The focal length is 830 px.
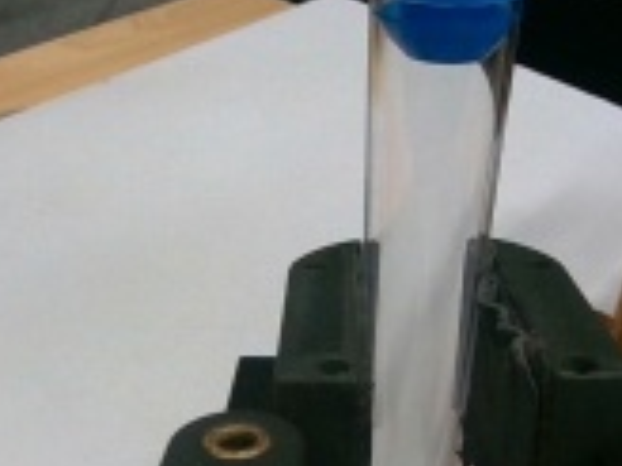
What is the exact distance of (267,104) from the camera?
0.464 metres

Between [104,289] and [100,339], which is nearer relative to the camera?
[100,339]

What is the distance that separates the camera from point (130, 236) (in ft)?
1.195

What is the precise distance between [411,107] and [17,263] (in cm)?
30.6

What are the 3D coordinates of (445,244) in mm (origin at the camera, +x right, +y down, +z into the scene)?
(12, 1, 75)

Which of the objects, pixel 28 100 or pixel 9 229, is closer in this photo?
pixel 9 229

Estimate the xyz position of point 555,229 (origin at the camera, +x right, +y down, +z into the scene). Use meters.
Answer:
(0.116, -0.002, 0.386)

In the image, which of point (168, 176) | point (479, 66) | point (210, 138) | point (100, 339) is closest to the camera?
point (479, 66)

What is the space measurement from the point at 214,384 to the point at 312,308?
214mm

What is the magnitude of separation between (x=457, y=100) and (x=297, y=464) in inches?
1.30

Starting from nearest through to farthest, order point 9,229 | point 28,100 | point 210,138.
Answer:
point 9,229 → point 210,138 → point 28,100

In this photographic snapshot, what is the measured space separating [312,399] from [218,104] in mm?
396

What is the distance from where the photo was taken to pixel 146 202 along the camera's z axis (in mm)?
384

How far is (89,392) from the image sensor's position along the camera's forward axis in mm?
292

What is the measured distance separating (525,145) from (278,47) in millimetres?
171

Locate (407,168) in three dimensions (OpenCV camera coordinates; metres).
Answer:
(0.008, -0.005, 0.071)

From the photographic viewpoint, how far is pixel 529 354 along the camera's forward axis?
0.080 metres

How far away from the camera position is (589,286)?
1.159 feet

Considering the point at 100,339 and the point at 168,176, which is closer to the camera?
the point at 100,339

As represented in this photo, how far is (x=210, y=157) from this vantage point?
16.47 inches

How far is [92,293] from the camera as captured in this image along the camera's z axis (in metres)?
0.333

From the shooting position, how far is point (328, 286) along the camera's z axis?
0.096 metres
